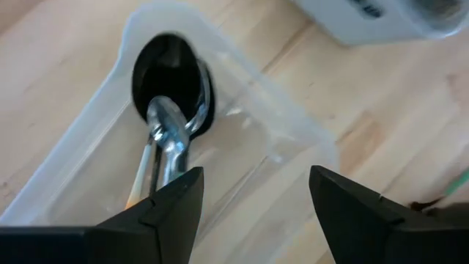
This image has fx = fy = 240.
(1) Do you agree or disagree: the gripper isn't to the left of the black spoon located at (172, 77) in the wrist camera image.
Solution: Agree.
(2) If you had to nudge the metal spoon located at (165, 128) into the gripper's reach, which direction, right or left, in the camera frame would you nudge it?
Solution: Right.
